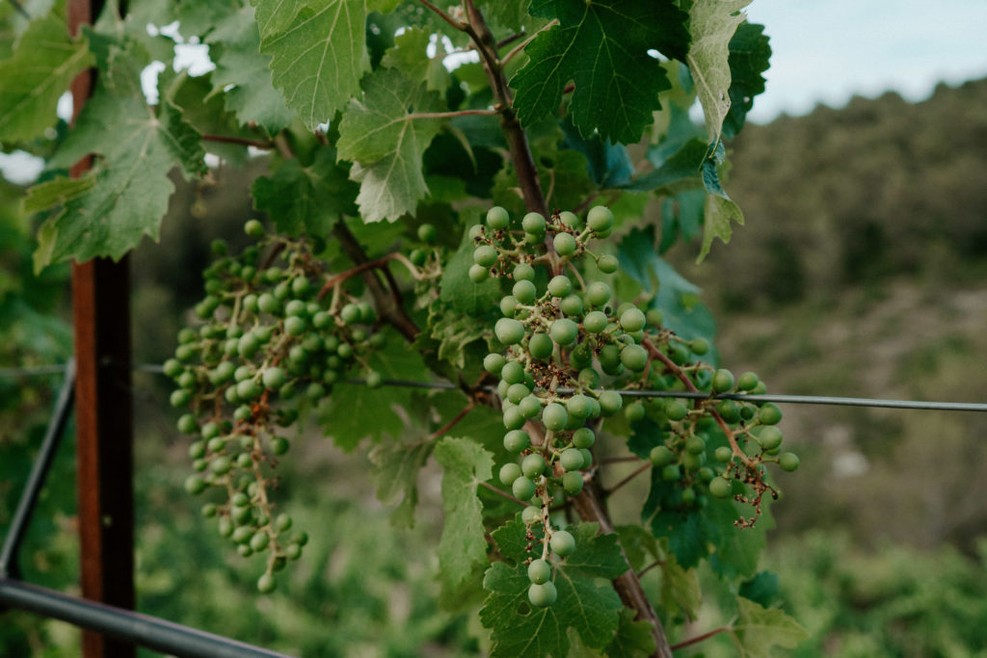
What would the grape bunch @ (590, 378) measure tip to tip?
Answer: 15 cm
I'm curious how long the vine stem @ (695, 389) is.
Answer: 7 cm
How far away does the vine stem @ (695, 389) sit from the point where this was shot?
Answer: 38 cm
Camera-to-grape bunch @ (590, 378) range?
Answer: 35 cm
